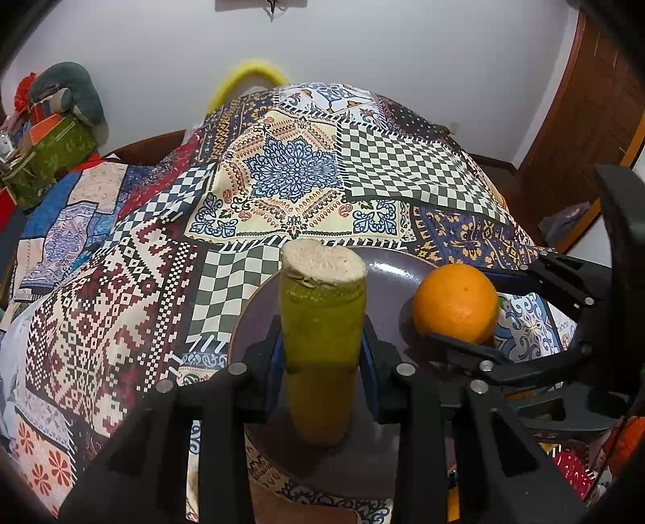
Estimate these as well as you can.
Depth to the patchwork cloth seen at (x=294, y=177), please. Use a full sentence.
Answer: The patchwork cloth seen at (x=294, y=177) appears at a camera distance of 295 millimeters.
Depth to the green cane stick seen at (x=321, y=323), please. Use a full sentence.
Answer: The green cane stick seen at (x=321, y=323) appears at a camera distance of 77 millimeters.
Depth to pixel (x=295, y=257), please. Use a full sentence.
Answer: Pixel (x=295, y=257) appears at a camera distance of 82 millimeters.
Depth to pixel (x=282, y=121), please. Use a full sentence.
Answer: Pixel (x=282, y=121) appears at a camera distance of 322 millimeters.
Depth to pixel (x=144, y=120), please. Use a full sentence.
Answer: Pixel (x=144, y=120) appears at a camera distance of 909 millimeters.
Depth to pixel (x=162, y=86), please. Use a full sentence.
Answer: Pixel (x=162, y=86) appears at a camera distance of 803 millimeters.
